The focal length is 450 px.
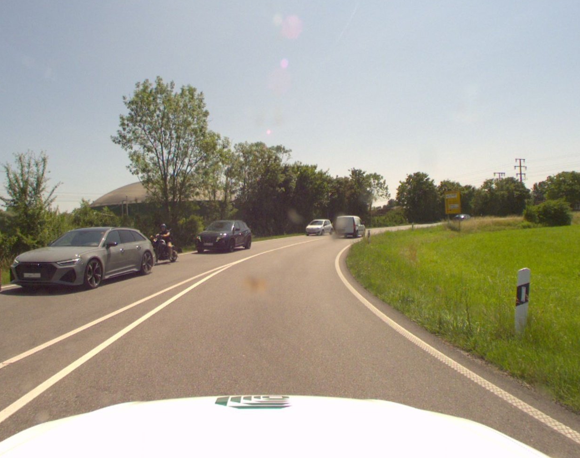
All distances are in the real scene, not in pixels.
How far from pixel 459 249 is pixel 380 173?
3959cm

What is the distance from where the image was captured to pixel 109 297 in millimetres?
9091

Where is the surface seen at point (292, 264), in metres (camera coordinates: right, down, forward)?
(0.01, 1.21, 16.00)

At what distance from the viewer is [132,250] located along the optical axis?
41.2 feet

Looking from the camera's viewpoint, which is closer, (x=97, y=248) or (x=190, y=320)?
(x=190, y=320)

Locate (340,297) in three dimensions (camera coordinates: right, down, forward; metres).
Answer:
(0.96, 1.33, 9.08)

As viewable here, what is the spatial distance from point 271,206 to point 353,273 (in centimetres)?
2987

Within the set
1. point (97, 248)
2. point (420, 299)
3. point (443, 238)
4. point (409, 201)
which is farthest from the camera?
point (409, 201)

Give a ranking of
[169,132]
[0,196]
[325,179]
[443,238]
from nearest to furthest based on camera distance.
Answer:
[0,196]
[169,132]
[443,238]
[325,179]

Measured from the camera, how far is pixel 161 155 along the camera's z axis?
91.3ft

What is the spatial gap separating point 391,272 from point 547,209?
7715 centimetres

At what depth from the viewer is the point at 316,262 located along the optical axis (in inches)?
656

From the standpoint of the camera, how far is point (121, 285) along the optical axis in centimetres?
1101

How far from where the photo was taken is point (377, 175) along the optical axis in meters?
67.4

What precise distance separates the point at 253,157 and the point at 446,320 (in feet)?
121

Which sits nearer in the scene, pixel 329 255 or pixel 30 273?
pixel 30 273

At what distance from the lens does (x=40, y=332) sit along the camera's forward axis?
6151 millimetres

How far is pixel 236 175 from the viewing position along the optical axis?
117 feet

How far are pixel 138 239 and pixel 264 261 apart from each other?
18.2 feet

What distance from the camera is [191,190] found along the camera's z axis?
27464mm

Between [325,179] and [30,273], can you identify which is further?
[325,179]

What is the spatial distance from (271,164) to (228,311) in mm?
35608

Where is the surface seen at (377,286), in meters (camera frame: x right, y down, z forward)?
(1.88, 1.24, 10.30)
